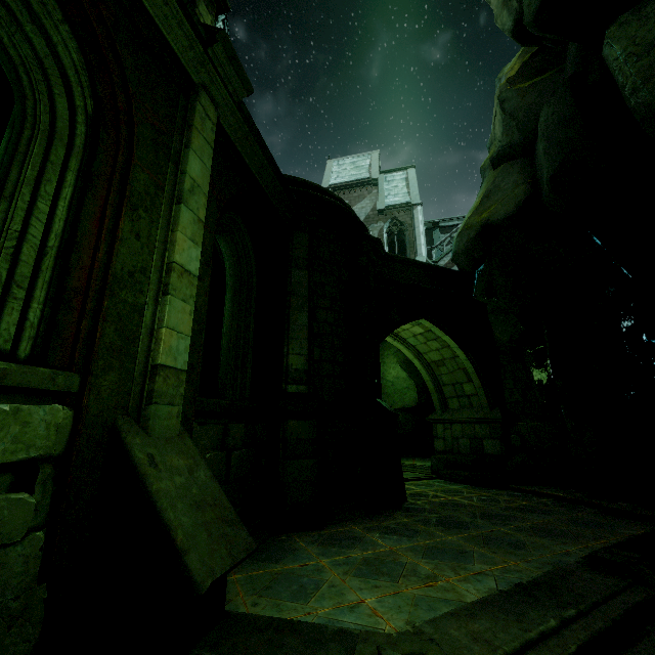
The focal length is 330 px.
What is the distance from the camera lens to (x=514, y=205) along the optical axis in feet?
33.8

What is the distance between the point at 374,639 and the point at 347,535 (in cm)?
291

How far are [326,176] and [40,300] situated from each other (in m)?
33.4

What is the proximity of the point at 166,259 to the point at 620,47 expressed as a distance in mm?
8512

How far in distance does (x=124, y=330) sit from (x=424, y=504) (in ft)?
25.3

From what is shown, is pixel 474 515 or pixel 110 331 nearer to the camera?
pixel 110 331

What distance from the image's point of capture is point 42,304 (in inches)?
117

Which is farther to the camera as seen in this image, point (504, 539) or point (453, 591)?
point (504, 539)

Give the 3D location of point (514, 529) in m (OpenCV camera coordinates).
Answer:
(3.43, 3.71, 6.01)

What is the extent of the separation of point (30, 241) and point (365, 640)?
15.5 ft

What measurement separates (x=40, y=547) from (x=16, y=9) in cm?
476

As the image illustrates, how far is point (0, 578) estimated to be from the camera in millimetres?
2258

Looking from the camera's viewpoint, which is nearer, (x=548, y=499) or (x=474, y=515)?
(x=474, y=515)

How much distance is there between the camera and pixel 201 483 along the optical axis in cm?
347

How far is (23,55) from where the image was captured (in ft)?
10.5

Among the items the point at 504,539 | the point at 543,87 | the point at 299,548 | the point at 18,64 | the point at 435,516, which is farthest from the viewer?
the point at 543,87

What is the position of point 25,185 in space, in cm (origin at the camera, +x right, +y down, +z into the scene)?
(-289, -135, 313)

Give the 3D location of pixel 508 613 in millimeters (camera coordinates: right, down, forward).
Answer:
(1829, 2897, 3316)

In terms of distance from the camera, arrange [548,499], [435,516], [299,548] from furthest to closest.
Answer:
[548,499] > [435,516] > [299,548]

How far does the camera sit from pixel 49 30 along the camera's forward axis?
3225mm

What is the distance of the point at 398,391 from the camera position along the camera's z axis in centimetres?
1633

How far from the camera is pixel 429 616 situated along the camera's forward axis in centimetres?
329

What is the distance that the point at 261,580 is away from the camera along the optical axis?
4.06m
